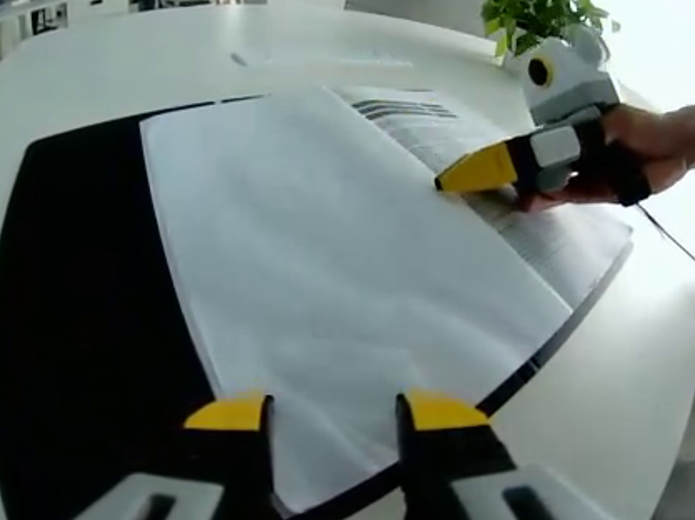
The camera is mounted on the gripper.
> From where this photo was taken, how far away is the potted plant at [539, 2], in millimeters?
Looks like 565 millimeters.
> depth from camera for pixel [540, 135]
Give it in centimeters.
Maybe 18.7 centimeters.
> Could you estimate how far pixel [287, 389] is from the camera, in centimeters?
13.0 centimeters from the camera.
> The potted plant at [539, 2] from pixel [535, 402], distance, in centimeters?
Best guess: 86.6 centimeters.
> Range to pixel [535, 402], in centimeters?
Depth: 14.6 centimeters.
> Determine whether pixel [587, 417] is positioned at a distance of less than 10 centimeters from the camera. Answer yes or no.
no
